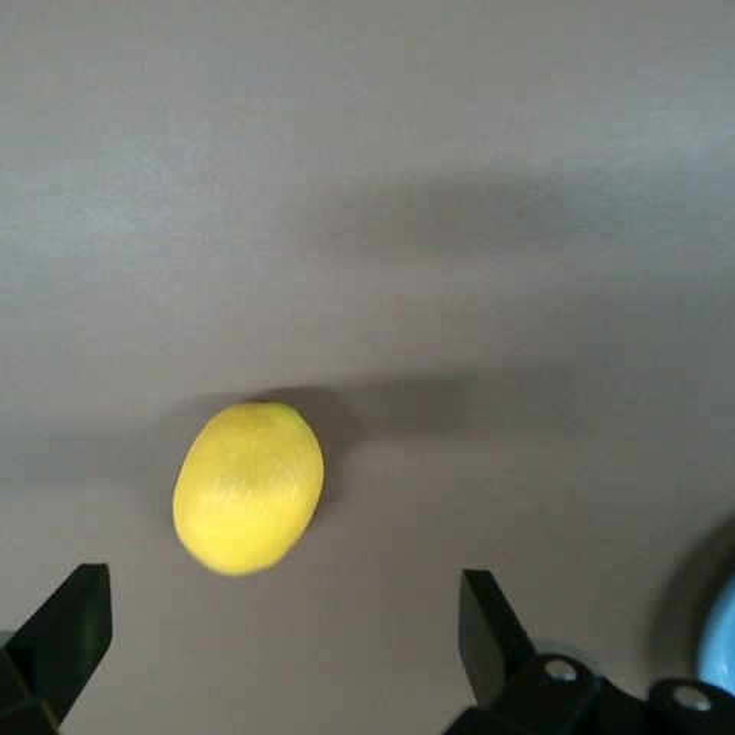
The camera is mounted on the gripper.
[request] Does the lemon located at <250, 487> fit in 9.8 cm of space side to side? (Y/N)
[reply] Y
